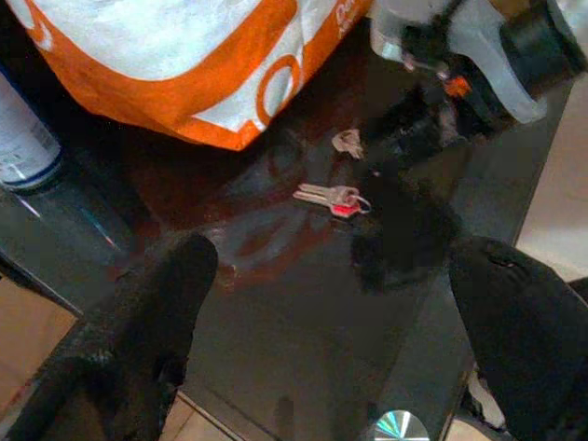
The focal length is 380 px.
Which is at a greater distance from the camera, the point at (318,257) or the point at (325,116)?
That's the point at (325,116).

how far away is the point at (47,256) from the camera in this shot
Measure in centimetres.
It's roughly 29 cm from the lens.

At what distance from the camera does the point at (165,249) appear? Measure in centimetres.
Maybe 8 cm.

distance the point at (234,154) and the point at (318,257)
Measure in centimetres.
The distance is about 12 cm.

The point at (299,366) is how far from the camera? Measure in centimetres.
Its depth is about 23 cm.

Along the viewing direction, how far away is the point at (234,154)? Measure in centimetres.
33 cm from the camera.

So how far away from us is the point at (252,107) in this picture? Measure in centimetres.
Depth: 30 cm.

